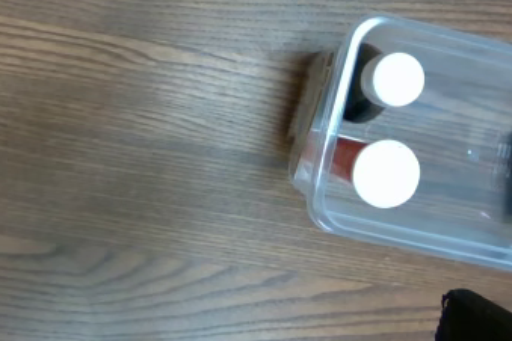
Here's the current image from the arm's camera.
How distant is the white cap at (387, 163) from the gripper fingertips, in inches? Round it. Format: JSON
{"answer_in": 7}
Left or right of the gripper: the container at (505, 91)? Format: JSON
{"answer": "right"}
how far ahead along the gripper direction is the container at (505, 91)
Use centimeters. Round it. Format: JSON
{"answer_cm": 30}
